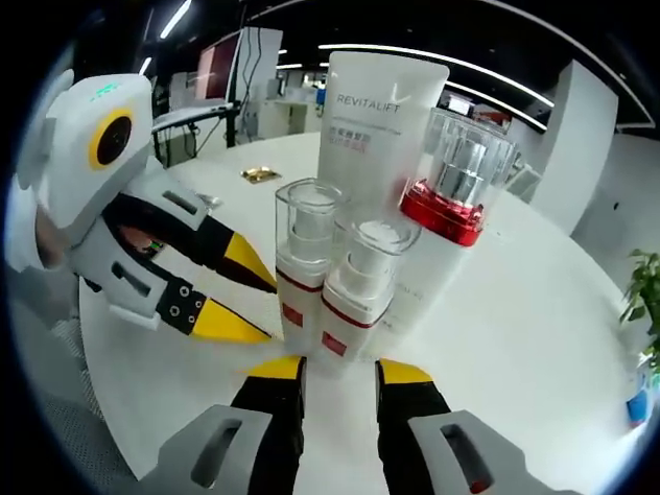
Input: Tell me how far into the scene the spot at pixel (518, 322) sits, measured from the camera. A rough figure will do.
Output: 0.19m.
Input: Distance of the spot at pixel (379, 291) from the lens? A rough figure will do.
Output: 0.08m.
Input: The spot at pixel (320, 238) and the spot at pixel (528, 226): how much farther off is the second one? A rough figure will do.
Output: 0.36m.
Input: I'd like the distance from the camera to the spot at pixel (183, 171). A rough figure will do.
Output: 0.41m.
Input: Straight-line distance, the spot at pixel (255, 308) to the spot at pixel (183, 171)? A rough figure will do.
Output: 0.43m.
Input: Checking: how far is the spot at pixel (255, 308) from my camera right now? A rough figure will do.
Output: 0.18m.
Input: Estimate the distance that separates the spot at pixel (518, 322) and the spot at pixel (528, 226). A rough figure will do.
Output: 0.46m.
